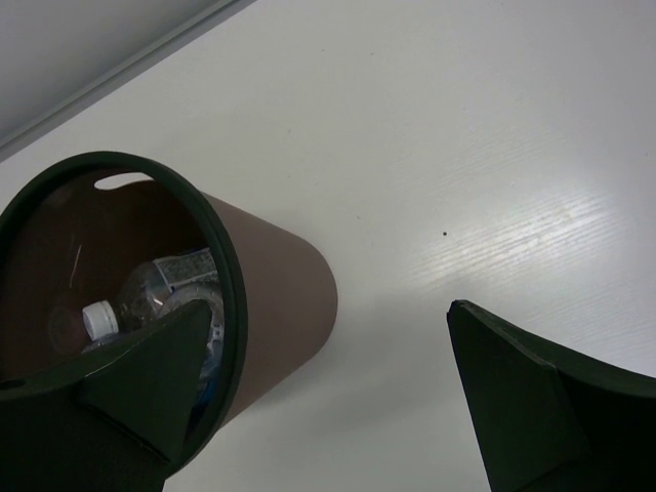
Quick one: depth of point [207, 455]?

Roughly 471mm from the viewpoint.

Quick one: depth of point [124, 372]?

Roughly 89mm from the viewpoint.

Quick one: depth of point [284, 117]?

Roughly 473mm from the viewpoint.

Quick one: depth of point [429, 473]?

Roughly 399mm from the viewpoint.

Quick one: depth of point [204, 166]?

Roughly 500mm from the viewpoint.

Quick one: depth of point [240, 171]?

Roughly 485mm from the viewpoint.

